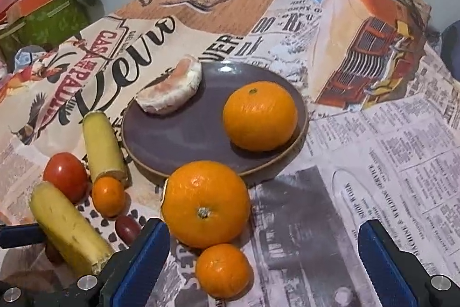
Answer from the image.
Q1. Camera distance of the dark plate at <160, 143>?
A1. 27.8 centimetres

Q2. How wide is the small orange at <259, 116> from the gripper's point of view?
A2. 6.4 centimetres

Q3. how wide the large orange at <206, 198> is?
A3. 6.1 centimetres

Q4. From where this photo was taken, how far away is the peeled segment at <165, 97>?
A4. 29.6 centimetres

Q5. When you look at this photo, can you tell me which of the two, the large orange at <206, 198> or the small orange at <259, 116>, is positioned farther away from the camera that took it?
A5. the small orange

